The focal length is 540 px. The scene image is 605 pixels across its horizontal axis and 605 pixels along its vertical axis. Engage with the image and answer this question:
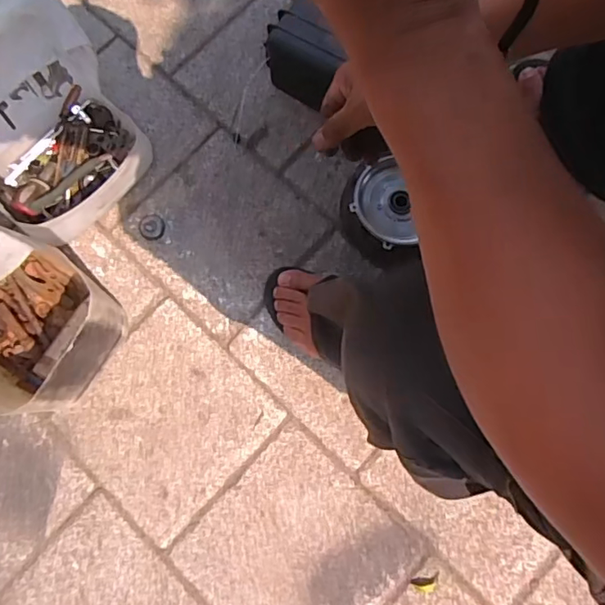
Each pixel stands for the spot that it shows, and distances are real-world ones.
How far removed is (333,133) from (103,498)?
22.61 inches

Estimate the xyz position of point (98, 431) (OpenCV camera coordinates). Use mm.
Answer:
(-288, 177, 756)

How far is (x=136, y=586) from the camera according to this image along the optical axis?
0.73 metres

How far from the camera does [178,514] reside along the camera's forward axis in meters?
0.75

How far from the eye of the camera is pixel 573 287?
0.23m

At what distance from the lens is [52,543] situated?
2.396 ft

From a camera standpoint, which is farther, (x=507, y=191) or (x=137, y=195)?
(x=137, y=195)

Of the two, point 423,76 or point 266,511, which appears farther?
point 266,511

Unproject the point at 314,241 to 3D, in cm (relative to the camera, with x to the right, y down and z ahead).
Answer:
(1.5, -9.6, 81.1)

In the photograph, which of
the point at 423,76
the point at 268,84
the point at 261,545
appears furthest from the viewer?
the point at 268,84

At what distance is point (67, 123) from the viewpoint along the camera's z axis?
2.518ft

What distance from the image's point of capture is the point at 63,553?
28.78 inches

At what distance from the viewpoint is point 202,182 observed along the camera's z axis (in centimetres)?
81.5

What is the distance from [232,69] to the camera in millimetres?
841

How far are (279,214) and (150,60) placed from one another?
33.5 cm

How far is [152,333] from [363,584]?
1.430 feet

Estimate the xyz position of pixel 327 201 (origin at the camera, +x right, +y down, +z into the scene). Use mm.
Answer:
(35, -162, 839)

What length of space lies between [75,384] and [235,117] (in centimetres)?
46.3

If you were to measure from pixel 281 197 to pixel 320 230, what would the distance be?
0.08 meters

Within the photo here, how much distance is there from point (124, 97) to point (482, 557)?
0.85 metres

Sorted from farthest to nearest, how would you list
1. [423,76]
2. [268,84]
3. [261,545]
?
[268,84], [261,545], [423,76]

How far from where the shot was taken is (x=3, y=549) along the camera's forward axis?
0.72 m

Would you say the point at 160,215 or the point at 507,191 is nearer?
the point at 507,191
